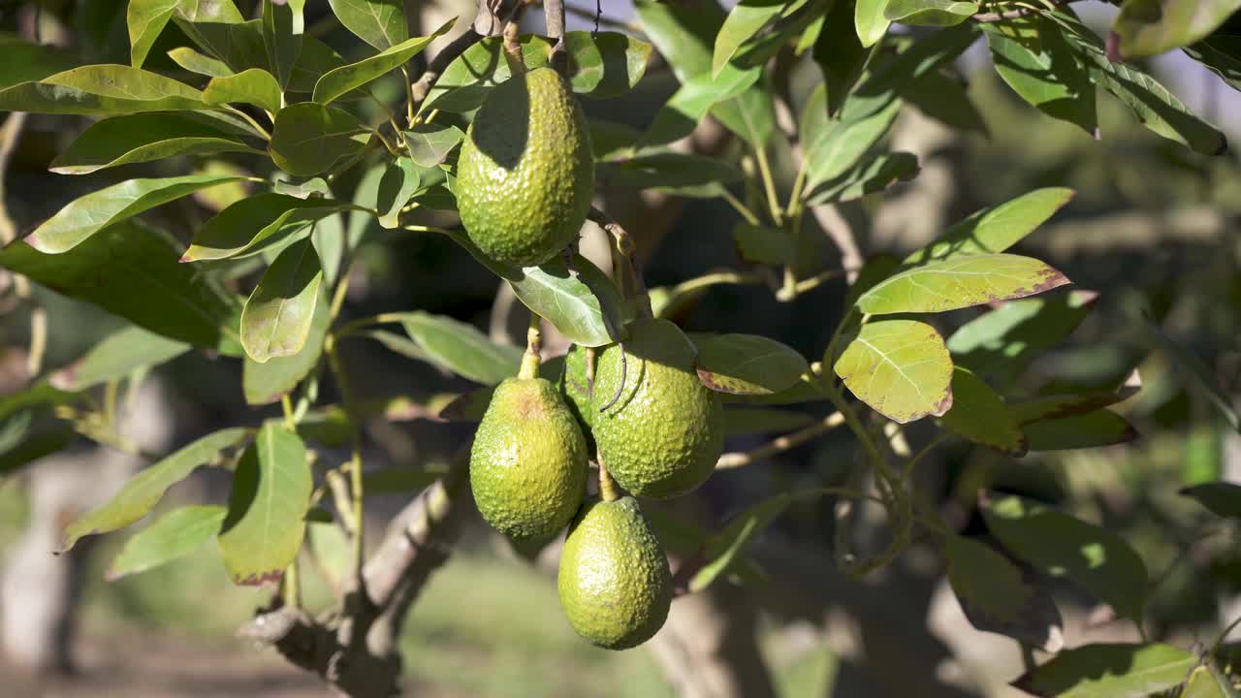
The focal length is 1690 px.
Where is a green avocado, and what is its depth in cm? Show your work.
Location: (525, 172)
Edge pixels: (513, 264), (540, 70)
Size in pixels = sqrt((540 - 513)^2 + (264 - 70)^2) = 196 px
Real size: about 9.4 cm
Depth = focal length * real size / size in pixels = 1690 * 9.4 / 196 = 81.1 cm
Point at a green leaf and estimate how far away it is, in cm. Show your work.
Location: (111, 208)
Edge pixels: (25, 238), (238, 176)
Size in pixels = sqrt((238 - 25)^2 + (238 - 176)^2) = 222 px
Real size: about 11.7 cm
Depth = focal length * real size / size in pixels = 1690 * 11.7 / 222 = 89.1 cm
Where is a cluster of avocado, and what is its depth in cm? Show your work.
Location: (580, 411)
Edge pixels: (515, 79), (634, 645)
Size in pixels = sqrt((634 - 515)^2 + (645 - 79)^2) = 578 px
Real size: about 29.4 cm
Depth = focal length * real size / size in pixels = 1690 * 29.4 / 578 = 86.0 cm
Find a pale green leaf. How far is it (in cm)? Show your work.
Location: (150, 486)
Edge pixels: (61, 546), (242, 428)
Size in pixels = sqrt((242 - 61)^2 + (546 - 428)^2) = 216 px
Real size: about 13.7 cm
Depth = focal length * real size / size in pixels = 1690 * 13.7 / 216 = 107.2 cm
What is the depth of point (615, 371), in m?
0.854
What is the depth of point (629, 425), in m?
0.848
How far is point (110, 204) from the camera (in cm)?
89.0
